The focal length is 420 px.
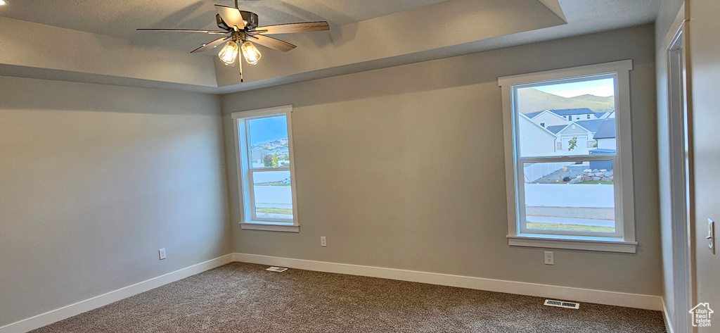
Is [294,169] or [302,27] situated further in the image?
[294,169]

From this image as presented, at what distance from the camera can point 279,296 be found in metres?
4.07

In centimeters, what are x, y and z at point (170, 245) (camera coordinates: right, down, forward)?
(-219, 91, 485)

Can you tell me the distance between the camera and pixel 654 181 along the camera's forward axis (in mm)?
3195

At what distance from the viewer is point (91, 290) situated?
410 cm

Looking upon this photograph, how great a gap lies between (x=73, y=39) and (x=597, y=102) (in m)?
4.43

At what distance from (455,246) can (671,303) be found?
1.71m

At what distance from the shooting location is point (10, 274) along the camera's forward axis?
11.7 feet

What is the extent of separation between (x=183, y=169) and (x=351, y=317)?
2.85 metres

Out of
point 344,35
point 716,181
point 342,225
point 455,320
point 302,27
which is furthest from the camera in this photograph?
point 342,225

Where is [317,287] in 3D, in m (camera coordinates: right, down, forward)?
(-0.43, 1.23, 4.27)

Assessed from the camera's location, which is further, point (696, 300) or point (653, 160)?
point (653, 160)

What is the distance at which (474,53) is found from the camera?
381 centimetres

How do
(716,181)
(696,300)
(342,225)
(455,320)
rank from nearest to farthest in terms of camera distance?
(716,181)
(696,300)
(455,320)
(342,225)

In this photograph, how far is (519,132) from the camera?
12.3ft

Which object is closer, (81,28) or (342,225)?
(81,28)

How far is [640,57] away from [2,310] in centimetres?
549

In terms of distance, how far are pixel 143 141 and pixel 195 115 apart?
0.75m

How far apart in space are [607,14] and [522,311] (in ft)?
7.49

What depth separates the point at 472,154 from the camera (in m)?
3.88

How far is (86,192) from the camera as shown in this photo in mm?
4113

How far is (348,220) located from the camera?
4.67 m

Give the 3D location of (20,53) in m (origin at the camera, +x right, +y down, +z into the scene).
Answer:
(-2.65, -0.88, 3.28)
